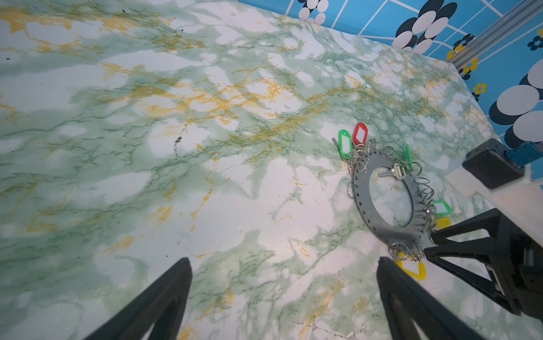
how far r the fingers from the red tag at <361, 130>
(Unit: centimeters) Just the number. 27.5
